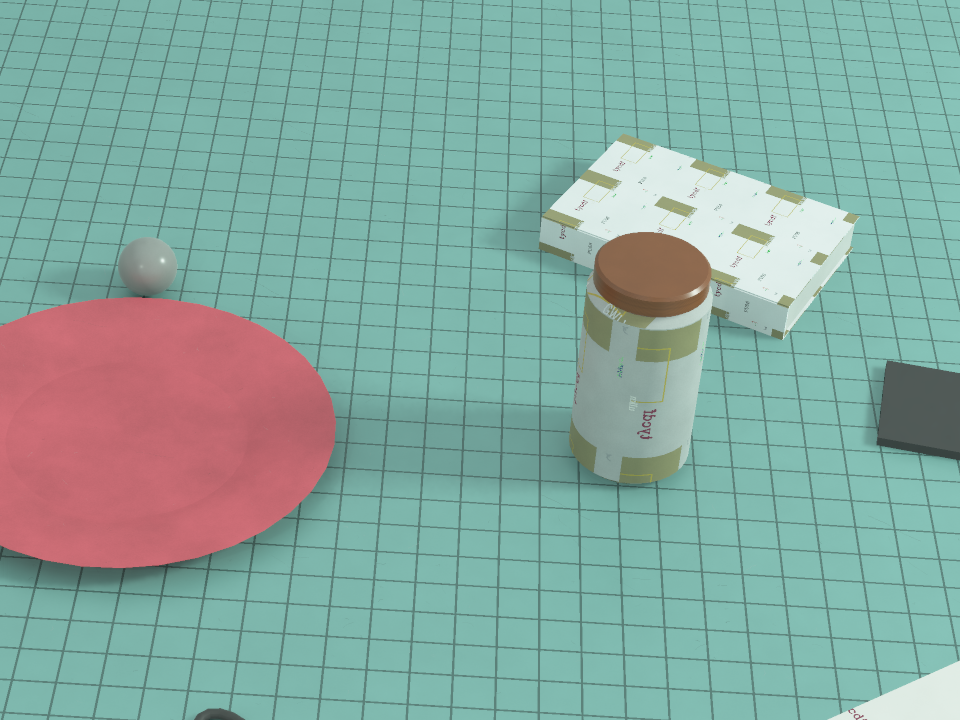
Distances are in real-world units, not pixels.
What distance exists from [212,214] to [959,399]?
0.538 m

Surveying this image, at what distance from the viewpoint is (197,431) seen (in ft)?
4.800

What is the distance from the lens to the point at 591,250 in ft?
5.331

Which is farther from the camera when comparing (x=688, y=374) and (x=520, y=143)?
(x=520, y=143)

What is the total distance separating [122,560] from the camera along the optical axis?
1.352 meters

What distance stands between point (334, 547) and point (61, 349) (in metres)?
0.249

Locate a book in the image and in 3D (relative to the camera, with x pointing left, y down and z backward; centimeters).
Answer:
(716, 214), at (-16.8, -10.3, -164.7)

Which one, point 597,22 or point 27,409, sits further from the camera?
point 597,22

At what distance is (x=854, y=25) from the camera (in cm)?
192.7

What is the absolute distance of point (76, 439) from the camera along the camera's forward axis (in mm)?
1449

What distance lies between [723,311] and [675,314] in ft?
0.750

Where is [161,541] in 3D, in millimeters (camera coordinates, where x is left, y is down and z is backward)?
(188, 107, -1371)

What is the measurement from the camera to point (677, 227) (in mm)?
1631

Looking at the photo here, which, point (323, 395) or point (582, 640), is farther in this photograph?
point (323, 395)

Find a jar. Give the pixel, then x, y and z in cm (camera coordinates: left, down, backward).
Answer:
(640, 357), at (-9.6, -0.1, -138.6)

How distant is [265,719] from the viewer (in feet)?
4.207

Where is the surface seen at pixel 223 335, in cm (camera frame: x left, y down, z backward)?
(16.9, -1.6, -152.7)

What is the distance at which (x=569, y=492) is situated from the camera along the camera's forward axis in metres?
1.447

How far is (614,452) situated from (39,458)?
1.165 ft
